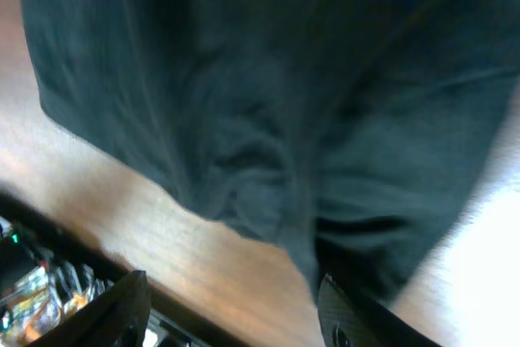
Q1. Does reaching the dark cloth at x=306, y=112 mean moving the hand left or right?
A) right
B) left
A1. A

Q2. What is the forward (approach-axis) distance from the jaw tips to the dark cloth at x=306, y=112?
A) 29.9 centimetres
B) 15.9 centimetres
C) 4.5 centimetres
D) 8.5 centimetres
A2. D

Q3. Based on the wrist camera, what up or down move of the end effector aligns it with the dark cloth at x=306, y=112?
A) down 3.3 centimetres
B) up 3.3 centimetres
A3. B

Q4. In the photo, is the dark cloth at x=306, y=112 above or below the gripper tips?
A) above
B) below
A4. A

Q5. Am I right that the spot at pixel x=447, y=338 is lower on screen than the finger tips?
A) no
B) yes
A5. B

